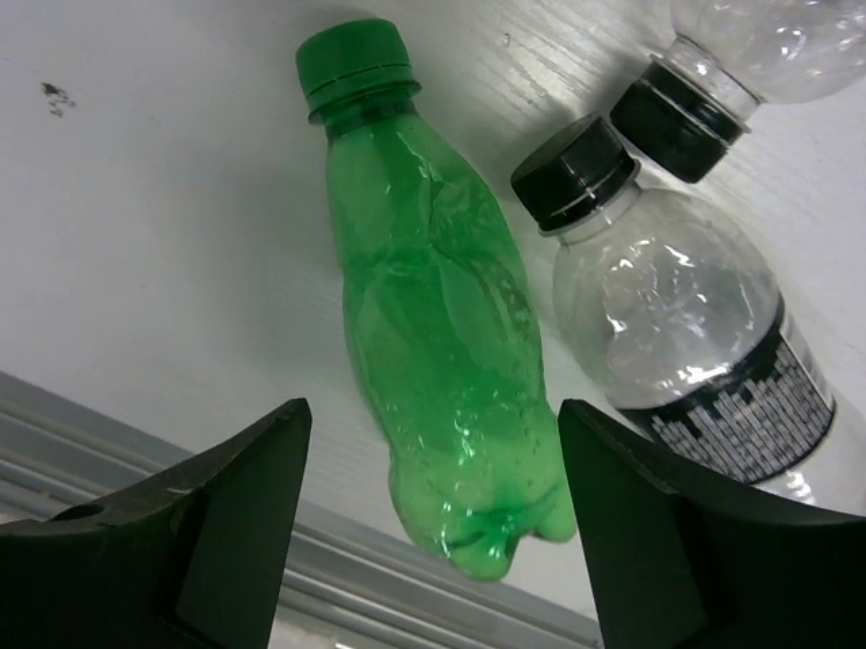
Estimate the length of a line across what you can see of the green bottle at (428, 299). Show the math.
True size ≈ 5.3 cm
Edges: (346, 319), (526, 276)
Apparent size = √((526 − 346)² + (319 − 276)²) = 185 px
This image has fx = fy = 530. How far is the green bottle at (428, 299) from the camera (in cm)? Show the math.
Distance = focal length × true size ÷ apparent size = 530 × 5.3 ÷ 185 = 15.2 cm
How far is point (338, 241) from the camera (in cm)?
15.3
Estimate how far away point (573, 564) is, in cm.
25.4
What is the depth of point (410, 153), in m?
0.142
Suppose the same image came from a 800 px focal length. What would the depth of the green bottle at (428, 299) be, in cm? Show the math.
Distance = focal length × true size ÷ apparent size = 800 × 5.3 ÷ 185 = 22.9 cm
